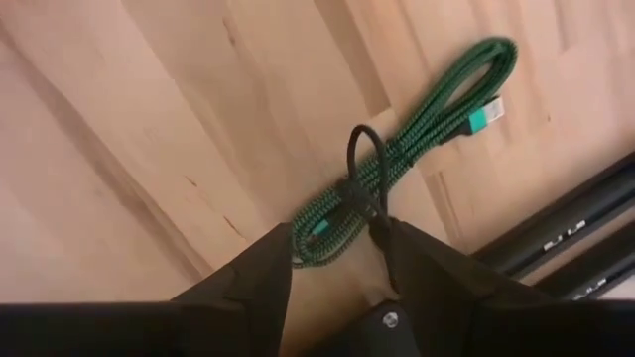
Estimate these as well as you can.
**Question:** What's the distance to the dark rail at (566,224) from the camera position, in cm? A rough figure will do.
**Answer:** 21 cm

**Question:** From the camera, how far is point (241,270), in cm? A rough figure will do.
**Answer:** 7 cm

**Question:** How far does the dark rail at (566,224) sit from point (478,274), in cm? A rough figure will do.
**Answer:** 19 cm

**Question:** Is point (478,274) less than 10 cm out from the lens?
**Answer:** yes

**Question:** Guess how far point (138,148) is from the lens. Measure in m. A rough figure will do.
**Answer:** 0.16 m

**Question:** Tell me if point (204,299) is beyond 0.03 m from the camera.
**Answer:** yes

